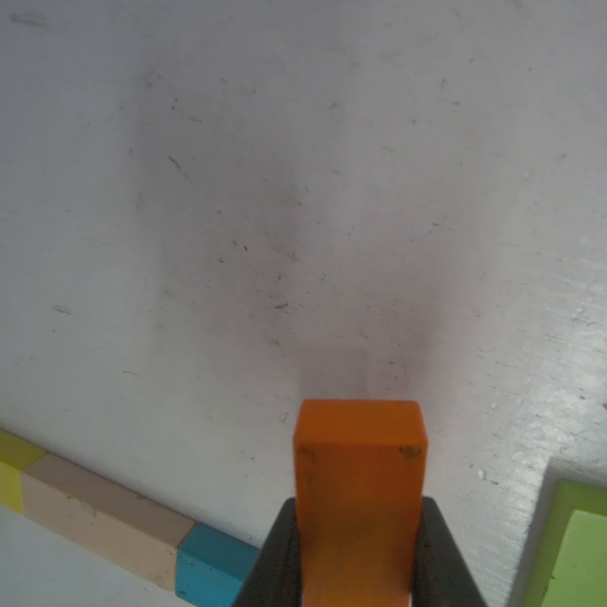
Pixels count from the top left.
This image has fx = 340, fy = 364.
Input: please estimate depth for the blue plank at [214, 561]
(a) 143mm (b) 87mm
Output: (a) 143mm
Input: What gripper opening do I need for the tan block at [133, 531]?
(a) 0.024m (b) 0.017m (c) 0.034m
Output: (c) 0.034m
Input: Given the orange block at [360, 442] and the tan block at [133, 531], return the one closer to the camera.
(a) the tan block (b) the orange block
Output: (b) the orange block
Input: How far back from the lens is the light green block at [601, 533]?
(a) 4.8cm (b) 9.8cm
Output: (b) 9.8cm
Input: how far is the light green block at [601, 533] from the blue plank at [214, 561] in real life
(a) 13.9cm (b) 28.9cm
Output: (a) 13.9cm
